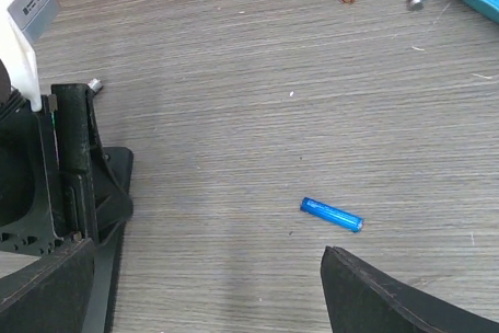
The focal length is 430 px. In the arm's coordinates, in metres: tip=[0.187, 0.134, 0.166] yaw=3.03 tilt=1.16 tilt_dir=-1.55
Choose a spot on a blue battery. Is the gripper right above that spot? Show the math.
Blue battery: at (311, 206)
Going straight down, the gripper lands at: (278, 288)
Offset right in the picture ≈ 0.026 m
Offset up in the picture ≈ 0.054 m
Picture right, in the arm's axes = (cos(yaw), sin(yaw)) = (cos(3.03), sin(3.03)) = (-0.994, 0.111)
Picture up, in the arm's axes = (-sin(yaw), cos(yaw)) = (-0.111, -0.994)
Move = offset right · picture right + offset up · picture up = 0.026 · (-0.994, 0.111) + 0.054 · (-0.111, -0.994) = (-0.032, -0.051) m
New position = tip + move = (0.187, 0.134) + (-0.032, -0.051) = (0.155, 0.083) m
Distance to move = √((-0.032)² + (-0.051)²) = 0.060 m
Lined up (within 0.02 m)? 0.060 ≥ 0.02, so no
